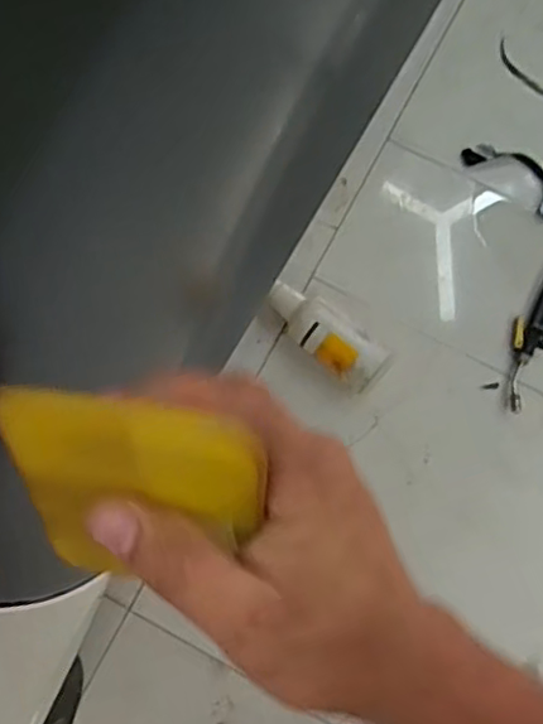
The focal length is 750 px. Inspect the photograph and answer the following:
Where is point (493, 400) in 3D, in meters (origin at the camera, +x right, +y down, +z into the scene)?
(0.340, 0.061, 1.172)

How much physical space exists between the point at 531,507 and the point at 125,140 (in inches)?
33.40

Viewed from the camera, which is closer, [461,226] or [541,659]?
[541,659]

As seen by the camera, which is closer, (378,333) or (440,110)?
(378,333)

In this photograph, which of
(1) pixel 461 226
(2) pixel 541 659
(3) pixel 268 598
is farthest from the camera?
(1) pixel 461 226

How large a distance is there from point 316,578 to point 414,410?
991 mm

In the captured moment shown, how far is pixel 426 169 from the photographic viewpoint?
4.272 feet

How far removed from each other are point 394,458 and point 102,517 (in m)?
1.00

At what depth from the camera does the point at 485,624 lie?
1140mm

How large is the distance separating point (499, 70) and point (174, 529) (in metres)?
1.31

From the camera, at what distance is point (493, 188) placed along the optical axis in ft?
4.22

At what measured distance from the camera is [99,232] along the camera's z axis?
1.926 feet

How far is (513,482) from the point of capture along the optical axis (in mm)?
1148

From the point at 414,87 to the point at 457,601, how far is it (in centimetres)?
86.1

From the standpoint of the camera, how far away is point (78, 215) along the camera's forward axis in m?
0.58

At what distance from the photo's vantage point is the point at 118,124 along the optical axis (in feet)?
1.91

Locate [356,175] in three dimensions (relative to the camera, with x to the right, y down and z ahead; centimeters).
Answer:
(14.2, -31.2, 128.8)

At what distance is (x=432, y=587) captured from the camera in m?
1.16

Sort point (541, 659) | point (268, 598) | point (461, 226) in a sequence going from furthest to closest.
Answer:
point (461, 226) > point (541, 659) > point (268, 598)

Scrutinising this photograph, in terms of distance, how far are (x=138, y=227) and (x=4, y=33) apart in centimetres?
16.4

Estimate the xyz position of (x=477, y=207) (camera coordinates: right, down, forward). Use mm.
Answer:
(340, -254, 1276)

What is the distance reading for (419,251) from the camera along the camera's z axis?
124.6 centimetres

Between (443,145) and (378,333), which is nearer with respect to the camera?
(378,333)
